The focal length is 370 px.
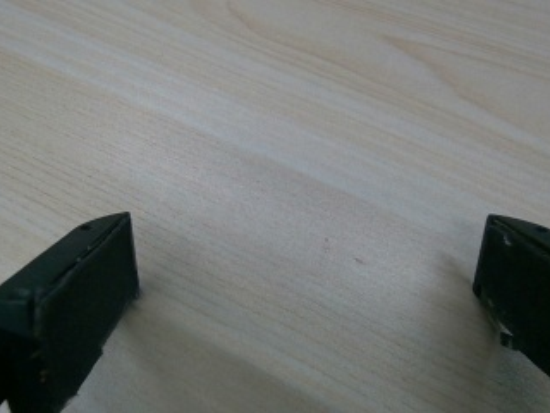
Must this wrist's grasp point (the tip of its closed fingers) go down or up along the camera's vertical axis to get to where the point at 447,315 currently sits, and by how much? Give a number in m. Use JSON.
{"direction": "down", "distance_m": 0.022}

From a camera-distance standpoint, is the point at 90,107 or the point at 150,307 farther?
the point at 90,107

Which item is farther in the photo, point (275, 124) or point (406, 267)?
point (275, 124)

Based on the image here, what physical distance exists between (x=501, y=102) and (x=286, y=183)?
0.267ft

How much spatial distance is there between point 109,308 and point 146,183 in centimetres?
4.9

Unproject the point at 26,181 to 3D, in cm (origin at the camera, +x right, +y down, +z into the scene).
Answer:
(-7.7, -0.8, 11.5)

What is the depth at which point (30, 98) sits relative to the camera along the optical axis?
130mm

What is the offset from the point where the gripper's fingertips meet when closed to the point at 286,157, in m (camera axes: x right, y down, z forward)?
(-0.005, -0.022, 0.006)

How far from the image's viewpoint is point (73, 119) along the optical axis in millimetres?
126

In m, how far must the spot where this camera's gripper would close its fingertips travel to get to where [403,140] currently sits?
0.045

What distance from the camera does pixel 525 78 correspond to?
0.134 m

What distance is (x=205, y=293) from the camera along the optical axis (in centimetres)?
10.0

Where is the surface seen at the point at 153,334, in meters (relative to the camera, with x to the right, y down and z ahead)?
(-0.031, 0.033, 0.095)

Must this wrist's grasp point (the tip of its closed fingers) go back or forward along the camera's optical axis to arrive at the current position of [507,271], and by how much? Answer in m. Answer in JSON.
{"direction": "back", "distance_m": 0.036}

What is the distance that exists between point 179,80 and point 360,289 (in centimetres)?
9.5

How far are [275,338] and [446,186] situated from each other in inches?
2.68

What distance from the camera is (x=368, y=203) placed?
0.112m

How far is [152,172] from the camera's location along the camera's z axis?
0.116 metres

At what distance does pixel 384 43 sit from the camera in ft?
0.465

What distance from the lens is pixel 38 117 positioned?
0.126 meters

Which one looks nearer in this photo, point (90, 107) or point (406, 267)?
point (406, 267)

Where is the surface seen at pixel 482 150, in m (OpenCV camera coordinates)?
(0.067, -0.018, 0.120)

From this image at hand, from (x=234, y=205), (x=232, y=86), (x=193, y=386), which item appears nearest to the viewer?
(x=193, y=386)

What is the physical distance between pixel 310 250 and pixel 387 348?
32mm

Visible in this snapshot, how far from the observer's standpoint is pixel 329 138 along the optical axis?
0.122 metres

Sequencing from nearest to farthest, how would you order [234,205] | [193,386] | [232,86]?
[193,386] < [234,205] < [232,86]

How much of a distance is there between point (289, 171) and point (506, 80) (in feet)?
0.287
